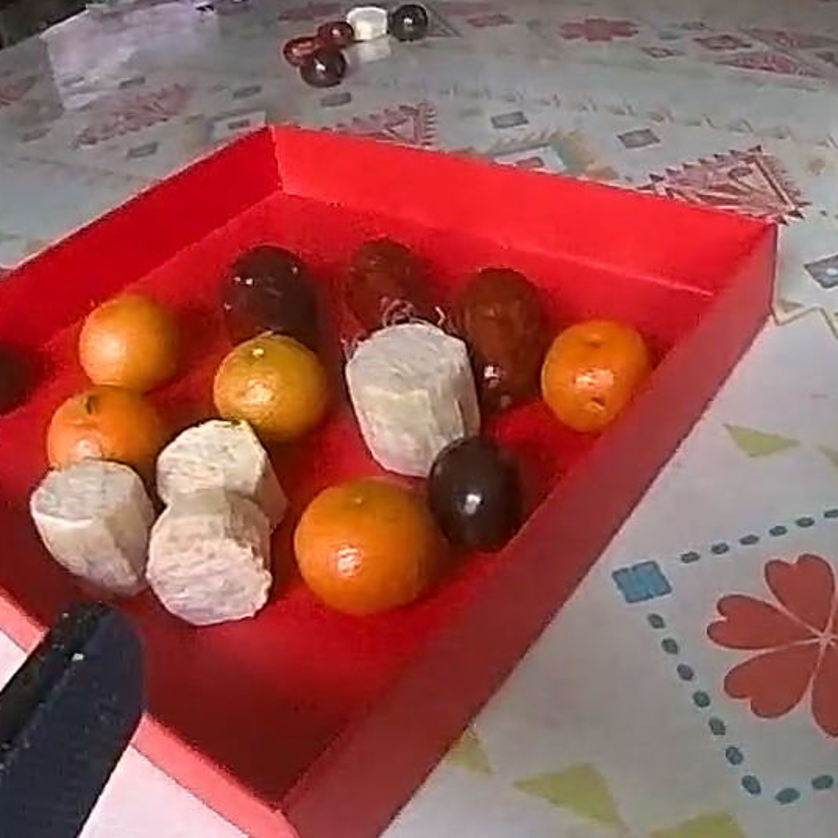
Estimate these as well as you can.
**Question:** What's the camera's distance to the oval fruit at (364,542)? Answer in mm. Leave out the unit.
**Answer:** 207

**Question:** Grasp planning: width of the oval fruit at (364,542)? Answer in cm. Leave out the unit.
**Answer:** 3.2

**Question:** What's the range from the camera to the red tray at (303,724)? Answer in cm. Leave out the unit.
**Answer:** 19.5

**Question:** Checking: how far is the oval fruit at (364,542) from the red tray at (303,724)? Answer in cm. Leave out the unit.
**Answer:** 4.4

